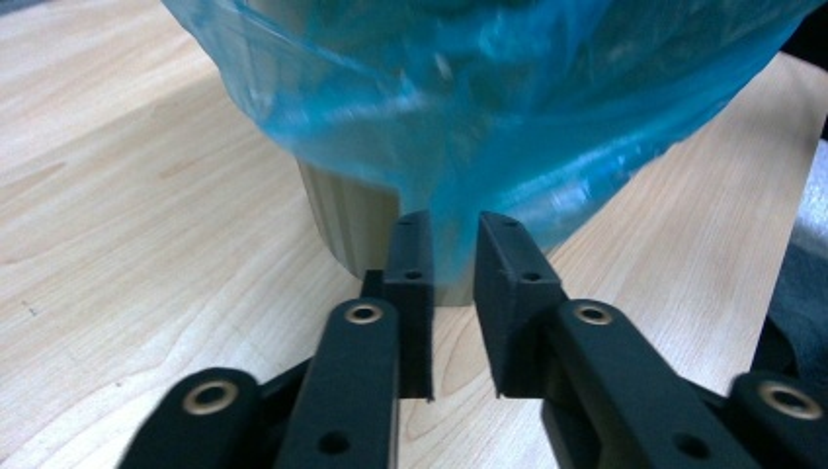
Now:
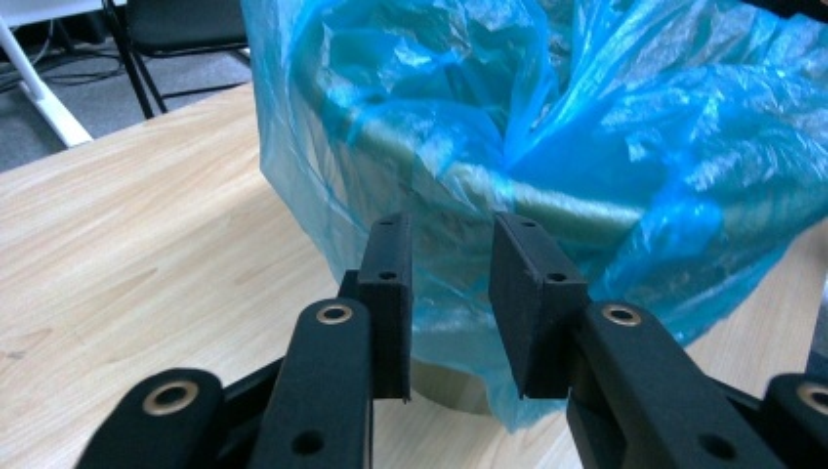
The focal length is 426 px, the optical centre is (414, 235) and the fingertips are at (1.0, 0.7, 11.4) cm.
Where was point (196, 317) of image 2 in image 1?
[113, 214]
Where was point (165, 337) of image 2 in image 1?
[75, 235]
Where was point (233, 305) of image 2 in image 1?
[157, 200]
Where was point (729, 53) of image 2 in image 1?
out of view
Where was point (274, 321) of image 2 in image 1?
[206, 216]
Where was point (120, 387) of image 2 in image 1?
[23, 288]
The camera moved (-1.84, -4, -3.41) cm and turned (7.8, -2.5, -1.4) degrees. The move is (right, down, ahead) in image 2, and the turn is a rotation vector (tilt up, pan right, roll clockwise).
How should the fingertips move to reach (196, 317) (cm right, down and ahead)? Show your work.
In image 1: (113, 214)
Lens distortion: small
With the camera's turn undone = (113, 214) rotated by (-7.8, 2.5, 1.4) degrees = (140, 265)
Parallax in x = 140 - 196 = -56 px
Pixels from centre = 140 - 414 = -274 px
Depth = (focal length × move right - pixels from centre × move ahead) / parallax = (426 × (-1.84) - (-274) × (-3.41)) / (-56) = (-783.84 - 934.34) / (-56) = -1718.18 / (-56) = 30.7 cm
Right of the camera = (x - centre x) × depth / focal length = (196 - 414) × 30.7 / 426 = -15.7 cm
Down from the camera = (y - centre y) × depth / focal length = (317 - 235) × 30.7 / 426 = 5.9 cm
Offset = (right, down, depth) - fingertips = (-15.7, 5.9, 30.7) - (1.0, 0.7, 11.4) = (-16.7, 5.2, 19.3) cm
Between the fingers? no
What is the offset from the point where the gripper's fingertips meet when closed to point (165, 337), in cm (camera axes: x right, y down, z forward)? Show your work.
In image 1: (75, 235)
Lens distortion: small
With the camera's turn undone = (75, 235) rotated by (-7.8, 2.5, 1.4) degrees = (101, 284)
Parallax in x = 101 - 165 = -64 px
Pixels from centre = 101 - 414 = -313 px
Depth = (focal length × move right - pixels from centre × move ahead) / parallax = (426 × (-1.84) - (-313) × (-3.41)) / (-64) = (-783.84 - 1067.33) / (-64) = -1851.17 / (-64) = 28.9 cm
Right of the camera ≈ -17.1 cm
Down from the camera ≈ 7.0 cm
Offset = (right, down, depth) - fingertips = (-17.1, 7.0, 28.9) - (1.0, 0.7, 11.4) = (-18.1, 6.3, 17.5) cm
Between the fingers? no
